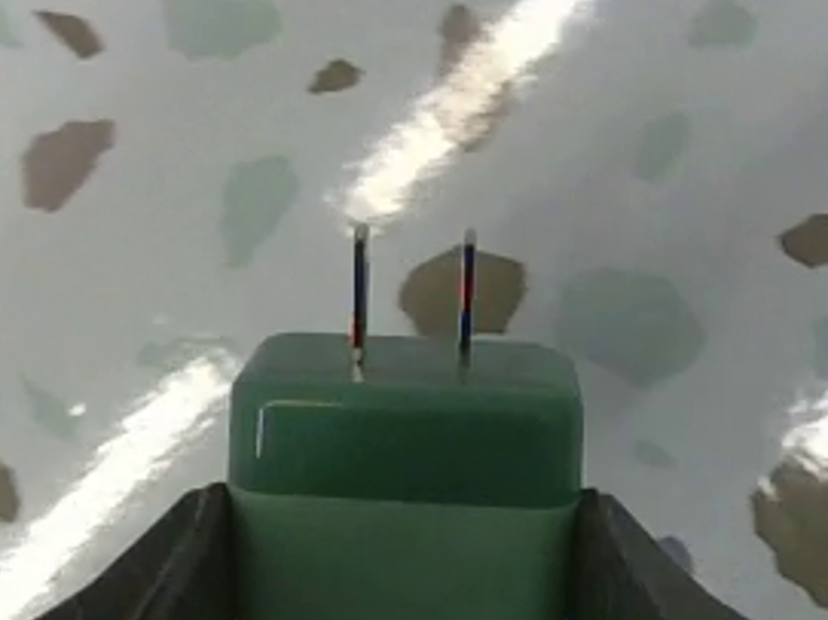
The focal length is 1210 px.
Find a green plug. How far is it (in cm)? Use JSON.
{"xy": [401, 474], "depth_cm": 13.6}
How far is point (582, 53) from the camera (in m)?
0.187
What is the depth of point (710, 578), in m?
0.199
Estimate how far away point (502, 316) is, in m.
0.198
